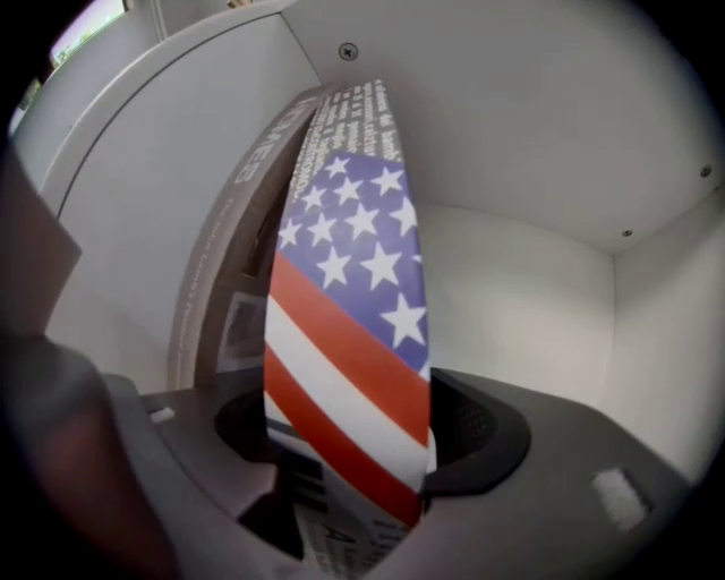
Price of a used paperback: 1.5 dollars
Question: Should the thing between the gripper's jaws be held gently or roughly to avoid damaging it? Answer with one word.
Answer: Gently

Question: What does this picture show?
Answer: A dark gripper is around a book with a stars-and-stripes design, with another book beside it inside a white shelf compartment.

Question: Quick one: depth of the flag-covered book at pixel 351,295 (cm)? Use a full sentence.
Answer: The scene depth at the flag-covered book at pixel 351,295 is 5.0 cm.

Question: Are the camera and pixel 454,207 more than 8 cm apart? (Y/N)
Answer: Y.

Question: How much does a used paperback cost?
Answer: A used paperback costs 1.5 dollars.

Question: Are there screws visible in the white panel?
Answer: Yes, there are screws.

